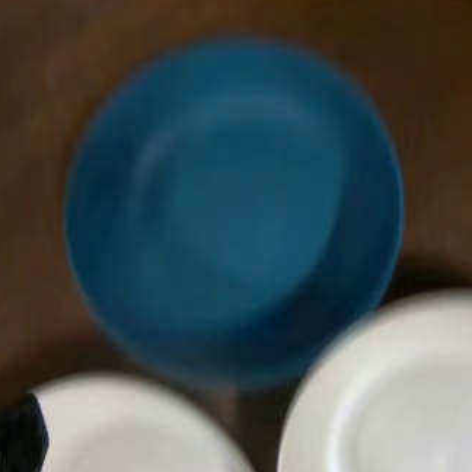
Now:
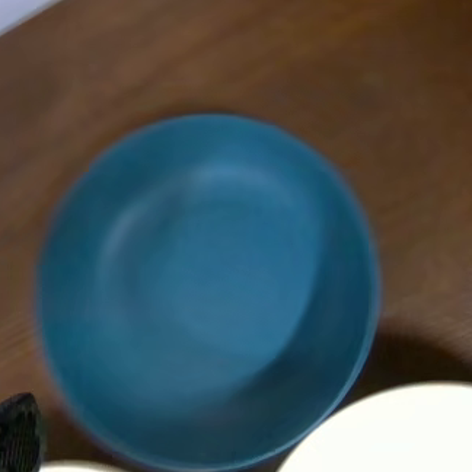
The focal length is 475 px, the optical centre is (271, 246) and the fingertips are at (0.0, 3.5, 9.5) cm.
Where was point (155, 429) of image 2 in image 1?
[183, 346]
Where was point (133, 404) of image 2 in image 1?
[162, 325]
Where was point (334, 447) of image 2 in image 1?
[355, 369]
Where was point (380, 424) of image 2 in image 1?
[400, 348]
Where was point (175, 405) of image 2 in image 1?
[201, 328]
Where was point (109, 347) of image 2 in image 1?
[138, 274]
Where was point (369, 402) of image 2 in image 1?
[391, 326]
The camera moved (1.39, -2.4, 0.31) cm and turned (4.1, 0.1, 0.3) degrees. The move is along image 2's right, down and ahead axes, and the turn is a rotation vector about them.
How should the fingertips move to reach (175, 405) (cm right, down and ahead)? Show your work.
Same point in image 1: (201, 328)
Lens distortion: small
Corrected for the turn = (201, 328) rotated by (-4.1, -0.1, -0.3) degrees = (200, 364)
Disparity in y = 364 - 405 = -41 px
Pixels from centre = 364 - 246 = 118 px
Depth = (focal length * move down - pixels from centre * move ahead) / disparity = (475 * (-2.4) - 118 * 0.31) / (-41) = (-1140 - 36.58) / (-41) = -1176.58 / (-41) = 28.7 cm
Right of the camera = (x - centre x) * depth / focal length = (175 - 271) * 28.7 / 475 = -5.8 cm
Down from the camera = (y - centre y) * depth / focal length = (405 - 246) * 28.7 / 475 = 9.6 cm
From the fingertips = (right, down, depth) - fingertips = (-5.8, 9.6, 28.7) - (0.0, 3.5, 9.5) = (-5.8, 6.1, 19.2) cm
Between the fingers? no
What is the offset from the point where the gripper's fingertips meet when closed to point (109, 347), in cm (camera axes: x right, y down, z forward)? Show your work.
Same point in image 1: (138, 274)
Lens distortion: small
Corrected for the turn = (138, 274) rotated by (-4.1, -0.1, -0.3) degrees = (136, 309)
Disparity in y = 309 - 347 = -38 px
Pixels from centre = 309 - 246 = 63 px
Depth = (focal length * move down - pixels from centre * move ahead) / disparity = (475 * (-2.4) - 63 * 0.31) / (-38) = (-1140 - 19.53) / (-38) = -1159.53 / (-38) = 30.5 cm
Right of the camera = (x - centre x) * depth / focal length = (109 - 271) * 30.5 / 475 = -10.4 cm
Down from the camera = (y - centre y) * depth / focal length = (347 - 246) * 30.5 / 475 = 6.5 cm
From the fingertips = (right, down, depth) - fingertips = (-10.4, 6.5, 30.5) - (0.0, 3.5, 9.5) = (-10.4, 3.0, 21.0) cm
Between the fingers? no
